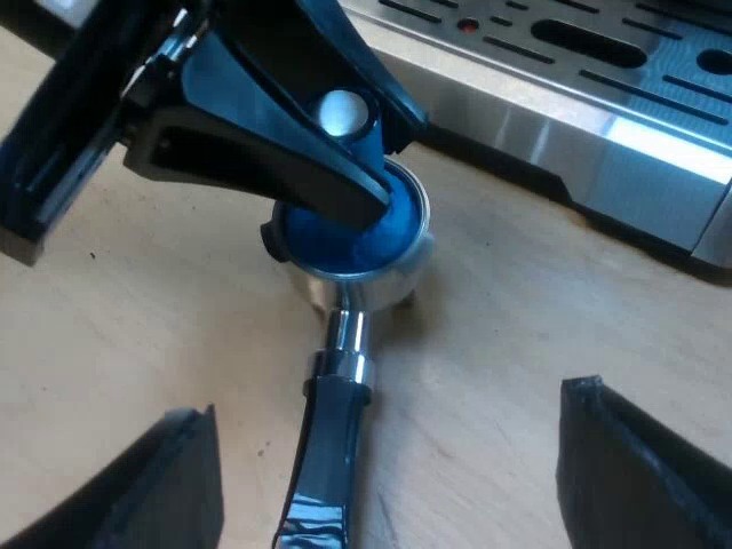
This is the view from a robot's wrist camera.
[request] Is the spot at pixel [97, 327] nearer the camera than the metal holder at [403, 272] is? Return a boolean.
[reply] false
[request] Which is closer: the spot at pixel [77, 328], the spot at pixel [352, 98]?
[reply] the spot at pixel [352, 98]
[request] For this image, determine the depth of the blue tamper at [342, 243]. (Unit: m)
[reply] roughly 0.240 metres
[request] In this picture, how far from the camera is the spot at pixel [539, 214]? (Unit: m)
[reply] roughly 0.343 metres
[request] In this picture, how far from the camera is the spot at pixel [130, 254]? (Unit: m)
[reply] roughly 0.338 metres
[request] What's the 3D distance the blue tamper at [342, 243] to the spot at pixel [97, 327]? (Unit: m)
[reply] roughly 0.139 metres
[request] what depth is the spot at pixel [208, 190] at
(Unit: m)
[reply] roughly 0.362 metres
